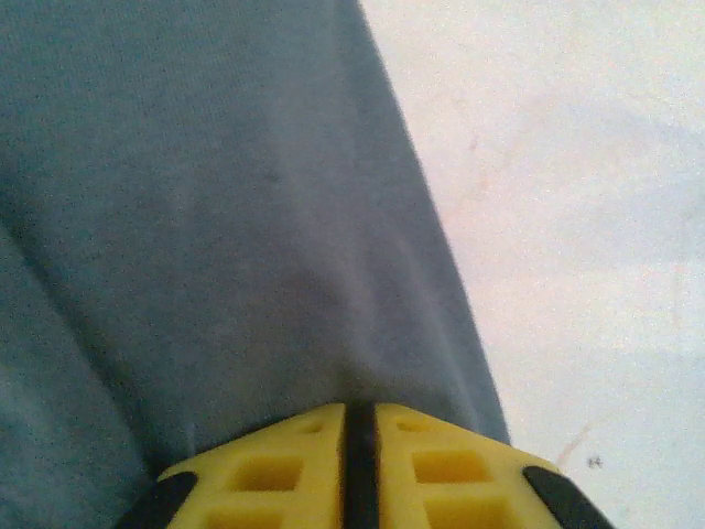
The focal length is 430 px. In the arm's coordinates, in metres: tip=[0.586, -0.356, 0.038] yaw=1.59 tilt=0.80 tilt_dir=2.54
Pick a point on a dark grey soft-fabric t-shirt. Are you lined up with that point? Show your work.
Dark grey soft-fabric t-shirt: at (226, 261)
Where the gripper would land if lowered straight down: (349, 422)
Gap right in the picture: about -0.028 m
Gap up in the picture: about 0.035 m
Picture right, in the arm's axes = (cos(yaw), sin(yaw)) = (cos(1.59), sin(1.59)) = (-0.019, 1.000)
Picture up, in the arm's axes = (-sin(yaw), cos(yaw)) = (-1.000, -0.019)
Move = gap right * picture right + gap up * picture up = -0.028 * (-0.019, 1.000) + 0.035 * (-1.000, -0.019) = (-0.034, -0.029) m
Goal = tip + move = (0.586, -0.356) + (-0.034, -0.029) = (0.552, -0.385) m
Distance to move = sqrt((-0.034)^2 + (-0.029)^2) = 0.045 m
Lined up (within 0.02 m)? 0.045 >= 0.02, so no
